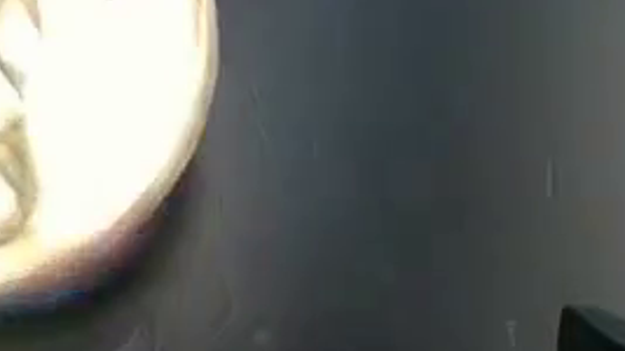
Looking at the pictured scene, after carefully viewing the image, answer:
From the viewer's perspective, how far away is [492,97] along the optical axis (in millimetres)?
171

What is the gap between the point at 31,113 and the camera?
108 mm

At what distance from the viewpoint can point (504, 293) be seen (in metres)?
0.16

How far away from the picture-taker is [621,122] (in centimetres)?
17.6

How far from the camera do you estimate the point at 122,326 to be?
5.63 inches

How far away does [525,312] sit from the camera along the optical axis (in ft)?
0.52

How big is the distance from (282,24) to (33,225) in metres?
0.08

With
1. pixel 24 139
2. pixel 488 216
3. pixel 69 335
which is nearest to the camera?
pixel 24 139

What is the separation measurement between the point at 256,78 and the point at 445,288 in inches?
2.32

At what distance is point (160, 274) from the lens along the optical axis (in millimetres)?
147

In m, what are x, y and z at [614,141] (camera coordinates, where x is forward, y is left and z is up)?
(0.174, -0.068, 0.007)

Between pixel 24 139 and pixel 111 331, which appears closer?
pixel 24 139

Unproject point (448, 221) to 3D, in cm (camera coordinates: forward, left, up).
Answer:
(16.1, -2.8, -1.0)

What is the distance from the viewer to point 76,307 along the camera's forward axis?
0.14 meters

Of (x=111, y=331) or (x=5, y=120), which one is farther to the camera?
(x=111, y=331)

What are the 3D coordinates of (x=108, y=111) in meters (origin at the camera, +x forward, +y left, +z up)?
(0.108, 0.029, 0.009)

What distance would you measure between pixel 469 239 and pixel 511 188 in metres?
0.02

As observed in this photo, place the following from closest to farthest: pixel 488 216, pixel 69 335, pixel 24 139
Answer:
1. pixel 24 139
2. pixel 69 335
3. pixel 488 216

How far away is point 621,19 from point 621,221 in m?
0.05

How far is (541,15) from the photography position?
0.18m

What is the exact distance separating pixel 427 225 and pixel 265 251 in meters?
0.03

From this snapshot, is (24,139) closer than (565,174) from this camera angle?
Yes

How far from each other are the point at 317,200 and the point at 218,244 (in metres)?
0.02
